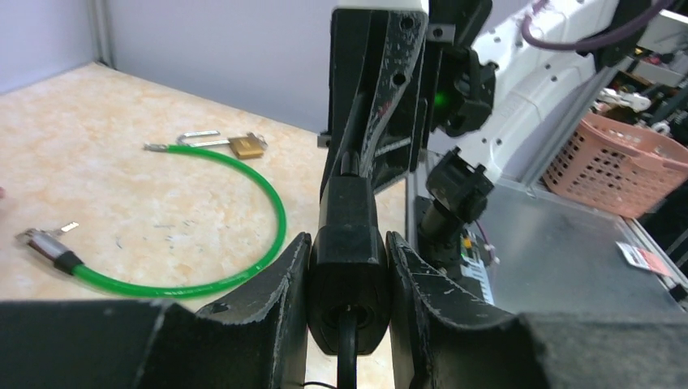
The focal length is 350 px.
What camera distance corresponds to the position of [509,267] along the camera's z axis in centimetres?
58.0

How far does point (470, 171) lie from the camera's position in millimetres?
481

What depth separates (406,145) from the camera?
0.23 meters

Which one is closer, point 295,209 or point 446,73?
point 446,73

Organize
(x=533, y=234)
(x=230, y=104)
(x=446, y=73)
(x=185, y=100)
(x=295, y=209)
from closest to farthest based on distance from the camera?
(x=446, y=73), (x=295, y=209), (x=533, y=234), (x=185, y=100), (x=230, y=104)

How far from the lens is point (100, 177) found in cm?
49.0

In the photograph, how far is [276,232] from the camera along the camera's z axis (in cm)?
50.2

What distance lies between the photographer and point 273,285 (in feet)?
0.29

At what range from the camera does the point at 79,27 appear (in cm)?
71.9

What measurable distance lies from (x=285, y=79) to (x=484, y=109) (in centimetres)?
54.7

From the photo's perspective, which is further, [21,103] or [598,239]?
[598,239]

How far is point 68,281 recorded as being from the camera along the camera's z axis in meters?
0.36

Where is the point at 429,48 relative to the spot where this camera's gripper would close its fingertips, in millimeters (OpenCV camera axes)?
(50, -112, 72)

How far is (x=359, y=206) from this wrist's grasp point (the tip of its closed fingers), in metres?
0.03

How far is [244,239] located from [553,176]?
0.73 metres

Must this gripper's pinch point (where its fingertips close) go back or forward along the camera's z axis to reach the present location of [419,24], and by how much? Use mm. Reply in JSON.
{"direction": "forward", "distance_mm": 43}

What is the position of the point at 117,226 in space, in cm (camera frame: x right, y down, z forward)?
(-29.0, 4.0, 43.4)

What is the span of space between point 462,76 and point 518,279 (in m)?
0.38

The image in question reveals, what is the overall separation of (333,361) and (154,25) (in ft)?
2.53

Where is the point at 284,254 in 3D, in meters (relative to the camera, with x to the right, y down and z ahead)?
(-0.021, 0.020, 0.115)

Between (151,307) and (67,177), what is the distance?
572 millimetres

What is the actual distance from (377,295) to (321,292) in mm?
18

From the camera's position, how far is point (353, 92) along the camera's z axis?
0.20 metres

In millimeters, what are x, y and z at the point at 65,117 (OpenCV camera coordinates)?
(-472, -128, 575)

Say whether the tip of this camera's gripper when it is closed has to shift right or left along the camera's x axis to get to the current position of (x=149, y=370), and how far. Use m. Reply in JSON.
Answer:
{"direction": "left", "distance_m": 0.020}

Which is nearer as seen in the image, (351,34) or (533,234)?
(351,34)

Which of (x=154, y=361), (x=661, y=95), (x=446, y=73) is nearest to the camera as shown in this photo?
(x=154, y=361)
